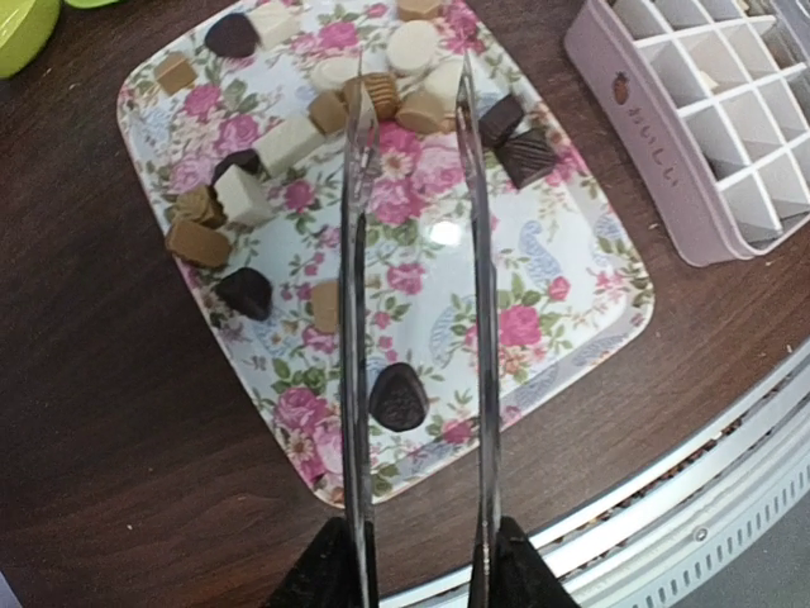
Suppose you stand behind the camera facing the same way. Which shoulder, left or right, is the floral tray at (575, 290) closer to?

Right

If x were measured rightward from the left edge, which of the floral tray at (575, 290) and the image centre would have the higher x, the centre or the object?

The object

